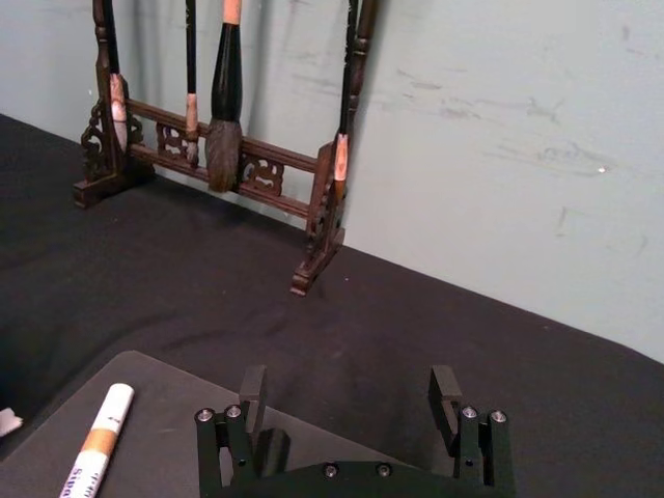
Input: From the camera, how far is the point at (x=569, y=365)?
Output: 33.6 cm
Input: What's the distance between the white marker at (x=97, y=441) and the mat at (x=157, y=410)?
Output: 3.8 cm
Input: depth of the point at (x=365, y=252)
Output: 43.2 cm
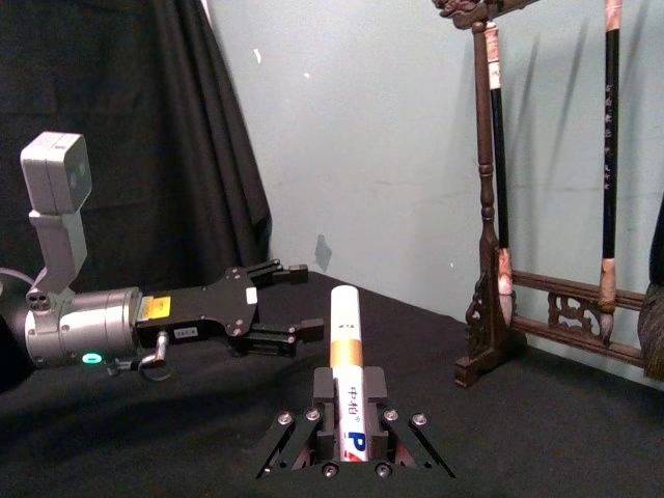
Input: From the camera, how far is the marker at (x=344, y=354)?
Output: 16.0 cm
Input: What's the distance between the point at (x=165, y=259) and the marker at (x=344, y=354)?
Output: 86.9 cm
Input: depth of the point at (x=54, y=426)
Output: 42.7 cm
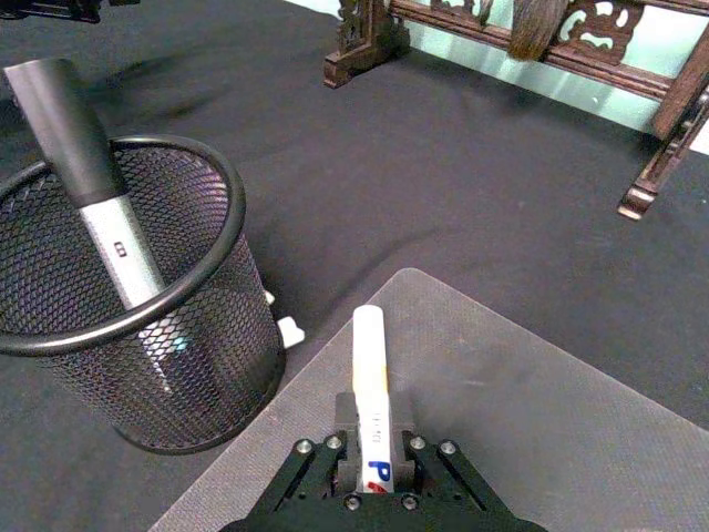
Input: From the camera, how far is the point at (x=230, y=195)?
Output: 13.4 cm
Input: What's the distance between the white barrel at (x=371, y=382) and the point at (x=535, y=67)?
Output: 32.0 cm
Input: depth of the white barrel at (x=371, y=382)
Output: 16.2 cm
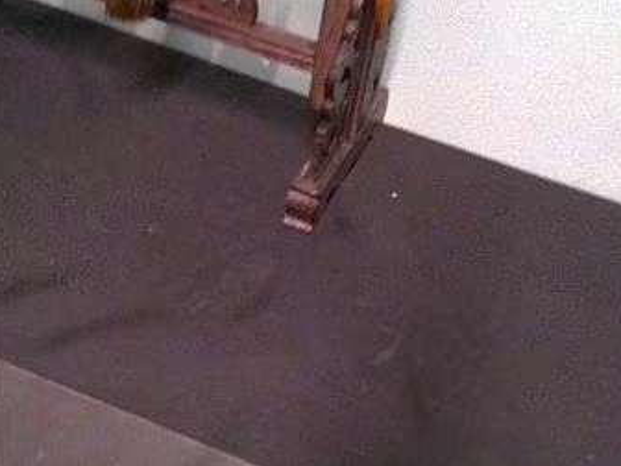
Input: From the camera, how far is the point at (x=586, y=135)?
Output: 34.5 cm
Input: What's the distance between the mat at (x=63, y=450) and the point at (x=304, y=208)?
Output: 14.0 cm
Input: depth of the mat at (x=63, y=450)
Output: 22.8 cm
